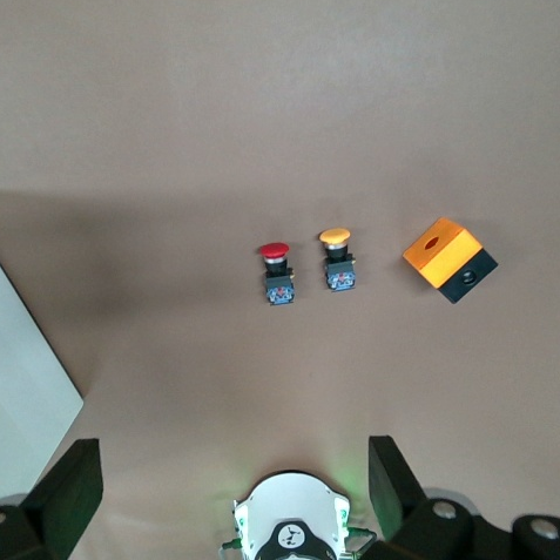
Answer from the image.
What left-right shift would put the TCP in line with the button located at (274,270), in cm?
About 2.8 centimetres to the right, I think.
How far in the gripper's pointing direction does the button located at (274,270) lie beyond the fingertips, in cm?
Around 43.7 centimetres forward.
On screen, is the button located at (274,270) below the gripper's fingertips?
No.
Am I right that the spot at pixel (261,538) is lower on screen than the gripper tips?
Yes.
